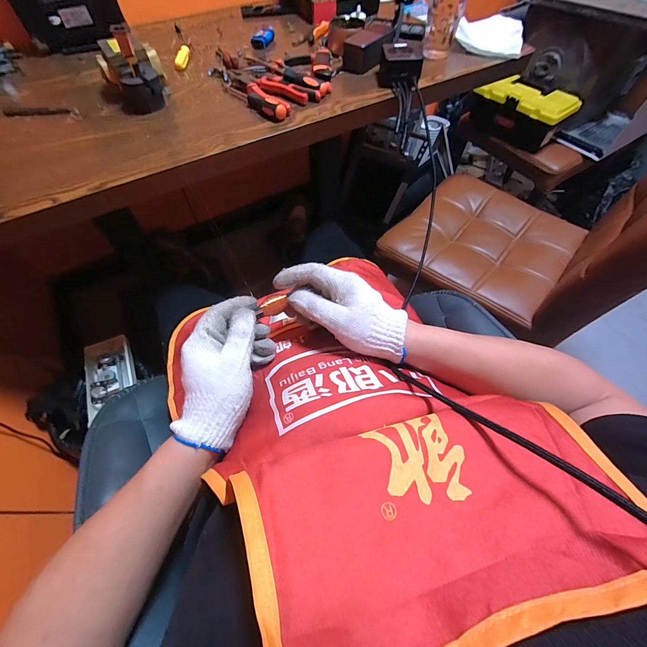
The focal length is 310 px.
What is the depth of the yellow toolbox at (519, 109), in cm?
102.2
